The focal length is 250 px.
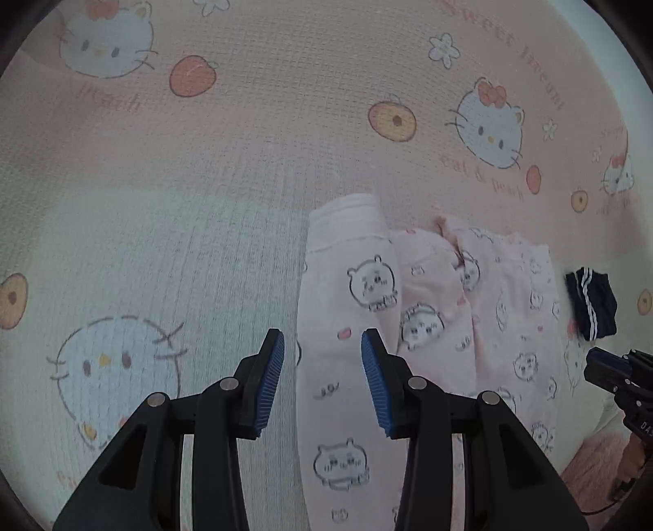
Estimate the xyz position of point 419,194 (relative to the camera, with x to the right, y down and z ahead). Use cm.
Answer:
(9.8, -7.8, 23.3)

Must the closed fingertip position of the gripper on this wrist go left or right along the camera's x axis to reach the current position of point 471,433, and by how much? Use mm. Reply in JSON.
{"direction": "right", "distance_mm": 45}

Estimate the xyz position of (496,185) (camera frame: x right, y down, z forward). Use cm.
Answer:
(24.8, -12.3, 27.8)

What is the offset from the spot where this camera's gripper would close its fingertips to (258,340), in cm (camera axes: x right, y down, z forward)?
(-4.1, 1.0, 2.4)

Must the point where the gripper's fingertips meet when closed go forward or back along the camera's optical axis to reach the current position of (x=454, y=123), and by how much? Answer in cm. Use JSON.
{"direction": "forward", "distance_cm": 12.0}

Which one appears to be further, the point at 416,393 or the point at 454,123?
the point at 454,123

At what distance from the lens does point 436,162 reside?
25.1cm

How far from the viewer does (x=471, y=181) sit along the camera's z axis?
262mm

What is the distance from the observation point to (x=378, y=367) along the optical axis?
8.2 centimetres

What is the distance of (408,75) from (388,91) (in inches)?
1.48

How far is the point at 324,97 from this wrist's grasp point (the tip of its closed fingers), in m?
0.244

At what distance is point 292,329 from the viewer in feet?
0.528

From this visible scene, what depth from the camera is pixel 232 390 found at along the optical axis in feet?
0.221

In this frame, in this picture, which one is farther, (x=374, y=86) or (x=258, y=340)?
(x=374, y=86)

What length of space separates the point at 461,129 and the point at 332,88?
0.176 metres

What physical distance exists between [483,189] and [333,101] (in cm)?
21.6

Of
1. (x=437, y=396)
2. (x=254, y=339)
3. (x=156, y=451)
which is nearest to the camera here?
(x=156, y=451)

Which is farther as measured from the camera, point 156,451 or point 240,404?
point 240,404

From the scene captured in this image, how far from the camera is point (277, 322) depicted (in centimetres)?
16.2

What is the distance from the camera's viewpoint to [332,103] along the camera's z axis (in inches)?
9.01

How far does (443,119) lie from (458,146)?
41mm

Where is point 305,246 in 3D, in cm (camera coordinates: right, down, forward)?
(-1.3, -1.9, 18.7)

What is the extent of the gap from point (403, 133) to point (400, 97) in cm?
4.8

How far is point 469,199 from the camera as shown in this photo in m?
0.252

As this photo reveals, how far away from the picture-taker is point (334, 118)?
0.759 feet

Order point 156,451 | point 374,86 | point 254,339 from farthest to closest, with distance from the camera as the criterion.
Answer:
point 374,86
point 254,339
point 156,451

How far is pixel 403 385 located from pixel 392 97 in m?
0.291
